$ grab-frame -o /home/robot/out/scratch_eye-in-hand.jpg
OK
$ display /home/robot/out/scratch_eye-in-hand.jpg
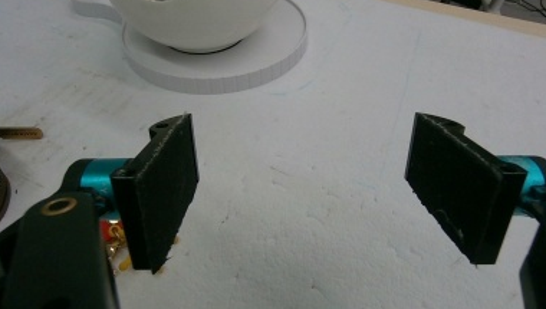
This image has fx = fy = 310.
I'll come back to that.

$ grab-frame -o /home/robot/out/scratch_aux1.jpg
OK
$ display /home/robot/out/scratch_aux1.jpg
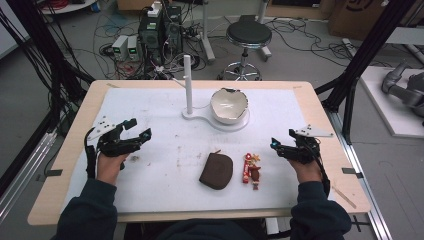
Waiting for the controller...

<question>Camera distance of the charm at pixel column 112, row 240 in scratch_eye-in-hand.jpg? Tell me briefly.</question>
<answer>Around 165mm.</answer>
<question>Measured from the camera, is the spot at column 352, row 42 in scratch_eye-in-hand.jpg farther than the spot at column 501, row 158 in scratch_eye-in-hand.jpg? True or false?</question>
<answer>true</answer>
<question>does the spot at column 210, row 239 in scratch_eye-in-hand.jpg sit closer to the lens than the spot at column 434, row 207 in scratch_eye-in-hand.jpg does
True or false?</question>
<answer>false</answer>
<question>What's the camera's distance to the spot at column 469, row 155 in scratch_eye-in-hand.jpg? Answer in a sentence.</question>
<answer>That's 78mm.</answer>
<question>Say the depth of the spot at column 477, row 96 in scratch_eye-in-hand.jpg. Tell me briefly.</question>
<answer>Close to 243mm.</answer>
